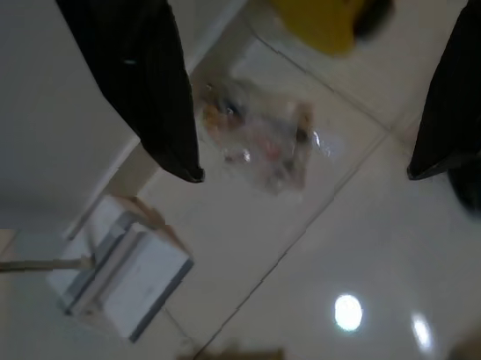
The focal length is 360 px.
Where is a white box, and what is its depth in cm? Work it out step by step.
Pixel: (128, 273)
Opposite edges: (82, 322), (158, 215)
Span in the image = sqrt((158 - 82)^2 + (322 - 215)^2) = 131 px
Actual span: about 28.2 cm
Depth = focal length * actual span / span in the image = 360 * 28.2 / 131 = 77.5 cm
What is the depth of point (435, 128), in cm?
9.6
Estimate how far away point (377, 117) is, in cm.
69.0
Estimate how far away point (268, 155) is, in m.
0.73
